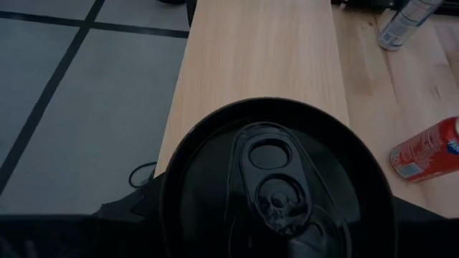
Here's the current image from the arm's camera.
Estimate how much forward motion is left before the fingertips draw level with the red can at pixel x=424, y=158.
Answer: 19.5 centimeters.
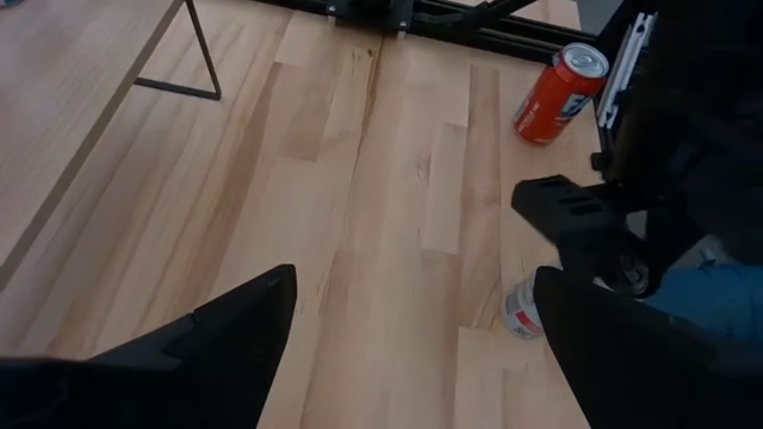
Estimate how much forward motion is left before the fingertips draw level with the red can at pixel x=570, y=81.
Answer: 36.4 centimeters.
